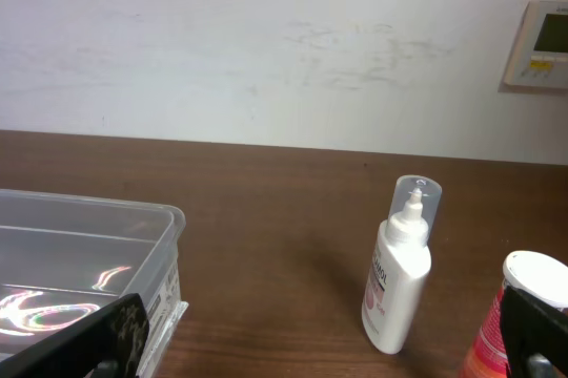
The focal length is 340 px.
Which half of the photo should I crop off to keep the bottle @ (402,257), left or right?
left
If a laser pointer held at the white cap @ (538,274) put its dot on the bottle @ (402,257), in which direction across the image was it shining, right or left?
left
